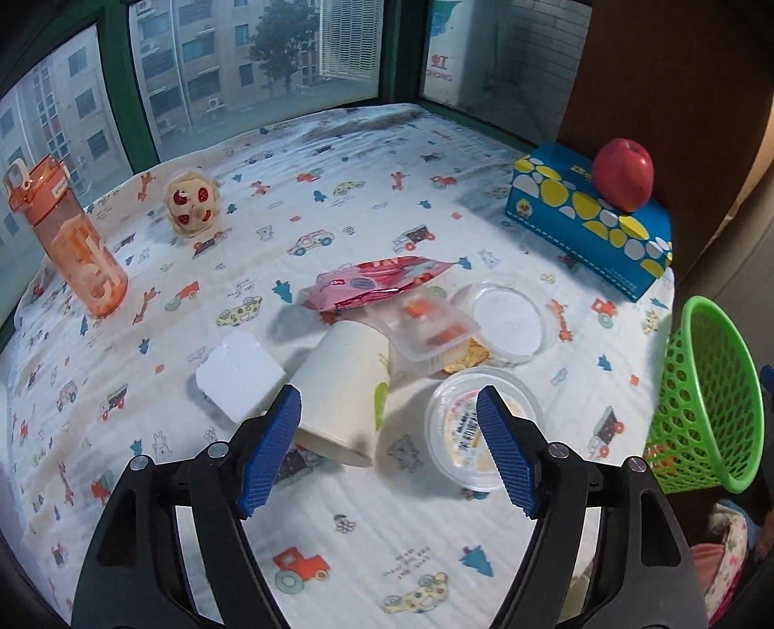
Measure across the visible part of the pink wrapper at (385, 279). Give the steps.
Actual span ≈ 12.3 cm
Opposite edges: (304, 295), (449, 267)
Apparent span = √((449 − 304)² + (295 − 267)²) = 148 px
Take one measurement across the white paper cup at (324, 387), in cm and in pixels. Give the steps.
Actual span ≈ 5.9 cm
Opposite edges: (290, 381), (384, 399)
Apparent span = √((384 − 290)² + (399 − 381)²) = 96 px
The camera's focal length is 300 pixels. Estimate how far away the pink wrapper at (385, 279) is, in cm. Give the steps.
Distance from the camera = focal length × actual span / apparent span = 300 × 12.3 / 148 = 24.9 cm
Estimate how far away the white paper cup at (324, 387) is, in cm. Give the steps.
Distance from the camera = focal length × actual span / apparent span = 300 × 5.9 / 96 = 18.4 cm
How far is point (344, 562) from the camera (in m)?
0.148
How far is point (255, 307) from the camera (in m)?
0.267
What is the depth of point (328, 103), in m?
0.566
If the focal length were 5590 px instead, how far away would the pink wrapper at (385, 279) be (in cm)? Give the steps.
Distance from the camera = focal length × actual span / apparent span = 5590 × 12.3 / 148 = 464.6 cm
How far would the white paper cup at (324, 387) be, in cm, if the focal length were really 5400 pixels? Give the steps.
Distance from the camera = focal length × actual span / apparent span = 5400 × 5.9 / 96 = 331.9 cm
